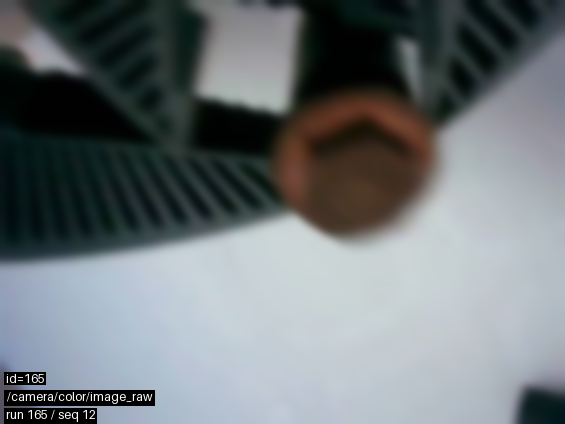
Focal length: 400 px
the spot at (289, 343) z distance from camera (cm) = 25.7
